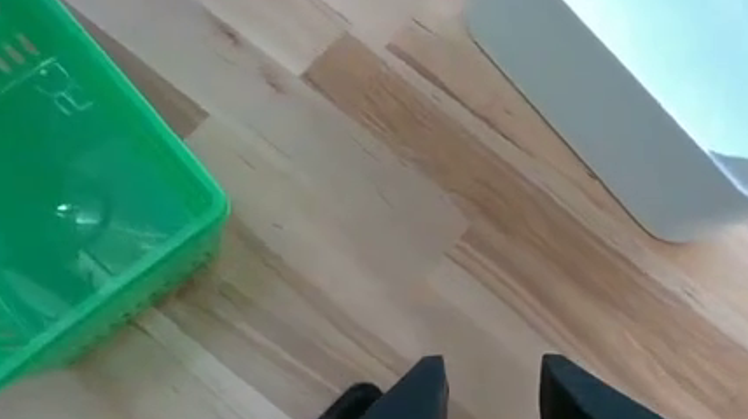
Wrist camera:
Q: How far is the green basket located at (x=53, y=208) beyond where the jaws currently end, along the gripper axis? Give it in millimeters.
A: 162 mm.
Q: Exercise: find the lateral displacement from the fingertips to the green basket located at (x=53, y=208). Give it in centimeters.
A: 19.3 cm to the left.
